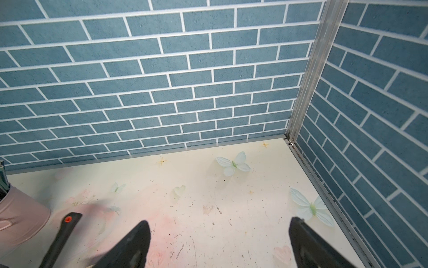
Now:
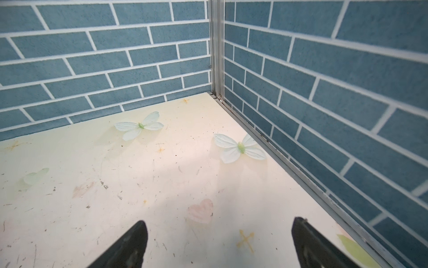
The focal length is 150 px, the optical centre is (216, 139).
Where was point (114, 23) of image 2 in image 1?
[231, 93]
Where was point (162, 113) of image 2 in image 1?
[248, 154]
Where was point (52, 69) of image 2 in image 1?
[188, 118]
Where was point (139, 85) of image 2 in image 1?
[233, 128]
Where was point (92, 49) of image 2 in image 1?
[213, 107]
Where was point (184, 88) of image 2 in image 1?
[263, 130]
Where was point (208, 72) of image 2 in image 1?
[287, 120]
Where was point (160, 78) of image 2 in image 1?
[248, 124]
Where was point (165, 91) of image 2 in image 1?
[249, 132]
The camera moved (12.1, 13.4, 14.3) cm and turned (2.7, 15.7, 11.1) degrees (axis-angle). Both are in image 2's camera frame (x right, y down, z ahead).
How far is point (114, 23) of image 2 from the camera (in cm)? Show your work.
Match in image 1: (231, 93)
Lens distortion: small, but non-square pixels can throw off triangulation
Depth by eye ≈ 33.8 cm
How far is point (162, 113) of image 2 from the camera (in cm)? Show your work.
Match in image 1: (248, 154)
Lens distortion: small
Corrected for the turn = (248, 154) rotated by (-2.7, -15.7, -11.1) degrees = (210, 158)
Disparity in x = 210 - 162 = 48 px
Pixels from centre = 210 - 216 = -6 px
Depth = (focal length * move right - pixels from centre * move ahead) / disparity = (150 * 12.1 - (-6) * 14.3) / 48 = (1815 - (-85.8)) / 48 = 1900.8 / 48 = 39.6 cm
